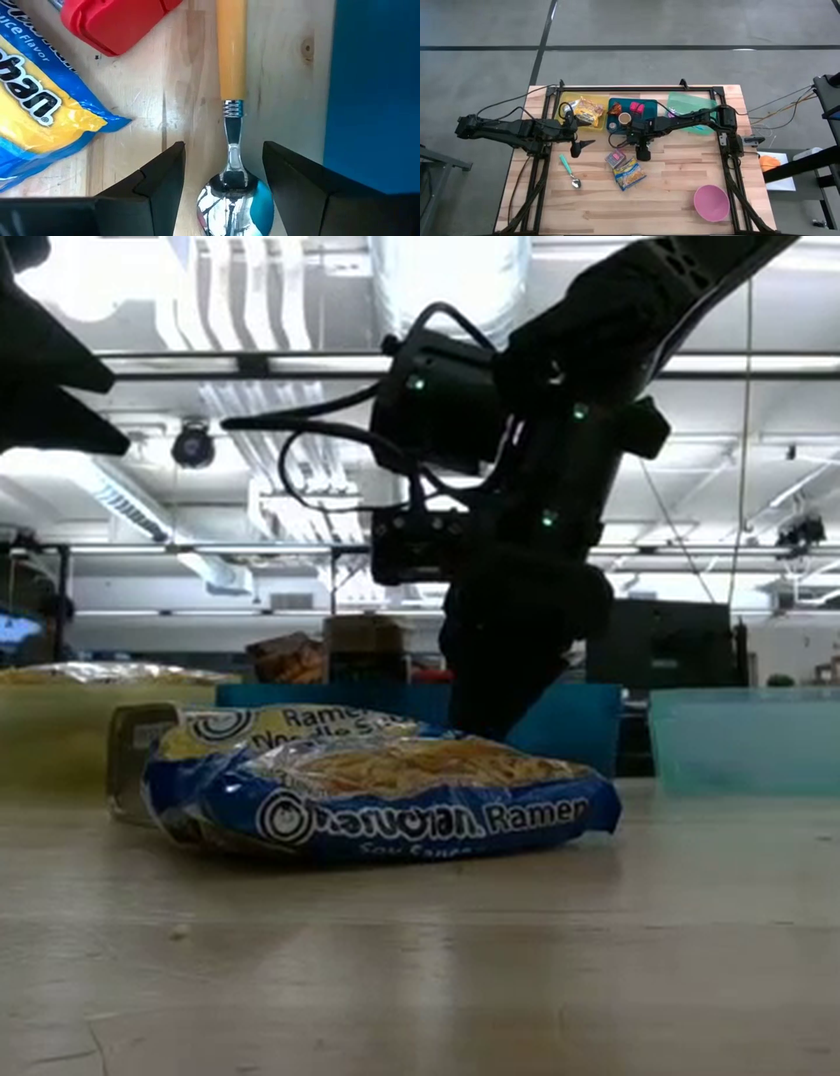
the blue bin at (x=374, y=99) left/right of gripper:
right
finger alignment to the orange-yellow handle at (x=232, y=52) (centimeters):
0.0 to the right; 4.9 up
